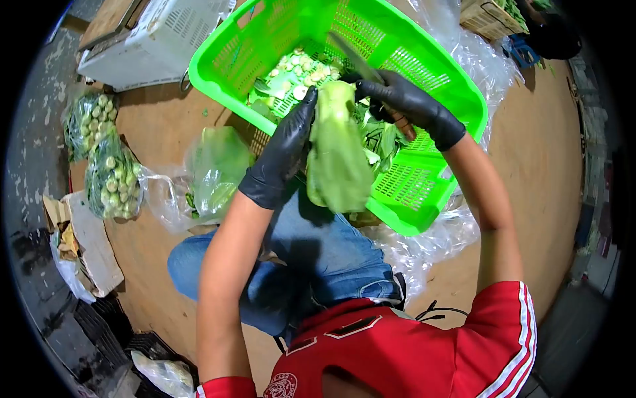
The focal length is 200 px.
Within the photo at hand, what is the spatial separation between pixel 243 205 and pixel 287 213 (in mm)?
187

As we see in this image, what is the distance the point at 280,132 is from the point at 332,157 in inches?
2.68

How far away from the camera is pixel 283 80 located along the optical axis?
2.155 feet

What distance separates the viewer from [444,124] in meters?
0.21

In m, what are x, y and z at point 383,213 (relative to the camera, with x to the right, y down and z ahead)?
(0.144, 0.031, 0.413)

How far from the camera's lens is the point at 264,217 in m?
0.26

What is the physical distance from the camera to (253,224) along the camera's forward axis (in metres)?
0.25

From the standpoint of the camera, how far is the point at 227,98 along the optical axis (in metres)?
0.34

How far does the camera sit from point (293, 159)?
9.39 inches

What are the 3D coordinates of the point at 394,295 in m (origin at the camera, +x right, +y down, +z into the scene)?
(0.176, 0.215, 0.395)

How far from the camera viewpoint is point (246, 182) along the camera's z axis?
0.24 metres

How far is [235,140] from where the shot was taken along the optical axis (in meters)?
0.63

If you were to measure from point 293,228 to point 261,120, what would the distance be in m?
0.23

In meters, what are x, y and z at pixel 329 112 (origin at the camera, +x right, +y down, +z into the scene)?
(0.018, -0.112, 0.247)

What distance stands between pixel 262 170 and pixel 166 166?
2.363 ft

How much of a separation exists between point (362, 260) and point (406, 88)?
36.7 centimetres

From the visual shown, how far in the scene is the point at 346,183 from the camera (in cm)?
23.5

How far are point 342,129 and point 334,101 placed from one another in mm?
43
